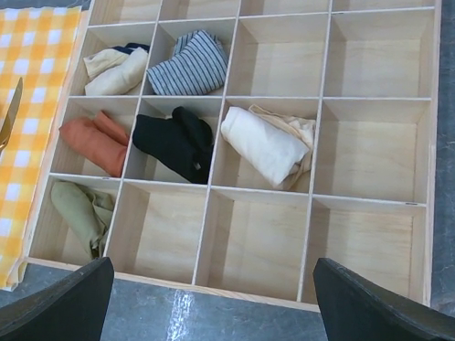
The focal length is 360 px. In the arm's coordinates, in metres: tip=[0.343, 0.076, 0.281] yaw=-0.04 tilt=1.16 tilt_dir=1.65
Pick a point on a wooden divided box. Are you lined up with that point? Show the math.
Wooden divided box: pixel (348, 62)
Where the gripper would land if lowered straight down: (276, 296)
Offset right in the picture ~ 0.104 m
Offset up in the picture ~ 0.276 m
Picture right, in the arm's axes = (cos(yaw), sin(yaw)) = (cos(-0.04), sin(-0.04)) = (0.999, -0.040)
Picture up, in the arm's axes = (-sin(yaw), cos(yaw)) = (0.040, 0.999)
Move = offset right * picture right + offset up * picture up = 0.104 * (0.999, -0.040) + 0.276 * (0.040, 0.999) = (0.115, 0.272) m
New position = tip + move = (0.343, 0.076) + (0.115, 0.272) = (0.458, 0.348) m
Length of the move = sqrt(0.115**2 + 0.272**2) = 0.295 m
Lined up (within 0.02 m)? 0.295 >= 0.02, so no
